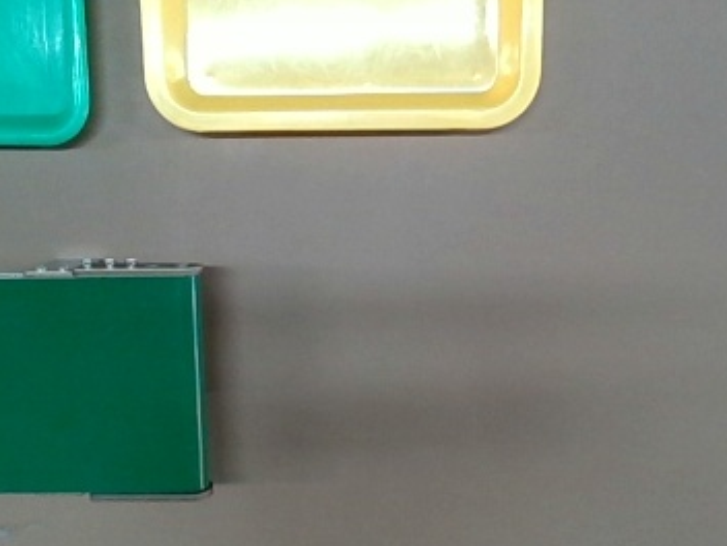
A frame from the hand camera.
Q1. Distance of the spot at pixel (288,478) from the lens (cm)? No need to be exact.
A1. 61

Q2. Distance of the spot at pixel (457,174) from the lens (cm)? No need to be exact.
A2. 57

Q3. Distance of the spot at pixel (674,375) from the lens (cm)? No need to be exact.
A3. 60

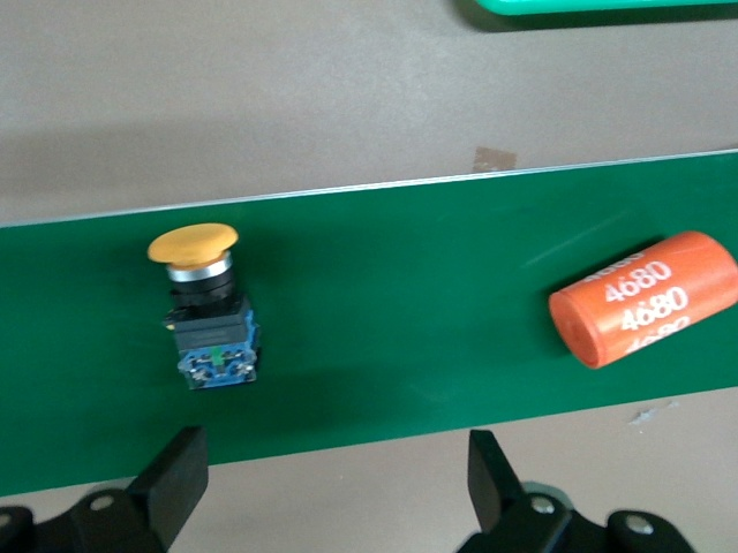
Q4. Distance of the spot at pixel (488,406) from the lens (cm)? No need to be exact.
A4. 27

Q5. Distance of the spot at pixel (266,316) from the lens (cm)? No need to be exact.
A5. 24

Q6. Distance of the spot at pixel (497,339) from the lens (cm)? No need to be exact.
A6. 26

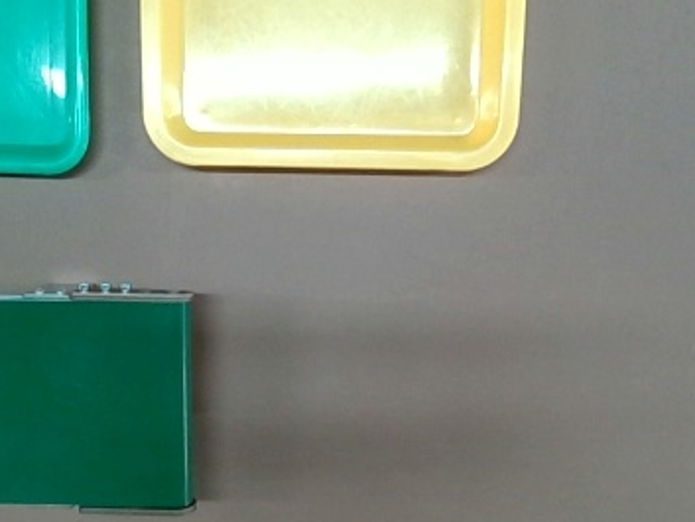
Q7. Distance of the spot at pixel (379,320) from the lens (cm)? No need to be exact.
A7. 59

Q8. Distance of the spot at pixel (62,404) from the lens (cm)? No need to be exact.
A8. 52

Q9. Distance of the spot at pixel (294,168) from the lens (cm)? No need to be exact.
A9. 57

